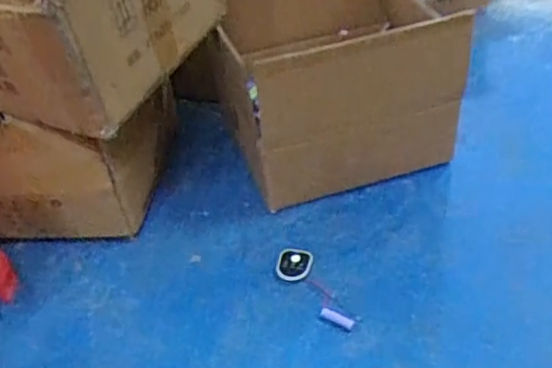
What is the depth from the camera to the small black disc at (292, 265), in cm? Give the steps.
Edges: (275, 265), (312, 265)
True size across the line of sight ≈ 5.6 cm
Size in pixels = 312 - 275 = 37 px
Focal length ≈ 630 px
Distance = focal length × true size / size in pixels = 630 × 5.6 / 37 = 95.4 cm
